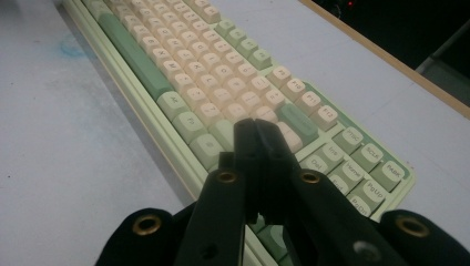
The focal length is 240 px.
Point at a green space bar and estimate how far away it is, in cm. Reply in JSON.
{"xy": [154, 80], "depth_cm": 19.0}
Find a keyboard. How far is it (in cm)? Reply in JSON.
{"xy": [200, 80], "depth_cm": 20.1}
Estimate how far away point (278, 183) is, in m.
0.079
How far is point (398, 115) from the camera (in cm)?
30.0
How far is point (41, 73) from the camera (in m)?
0.201
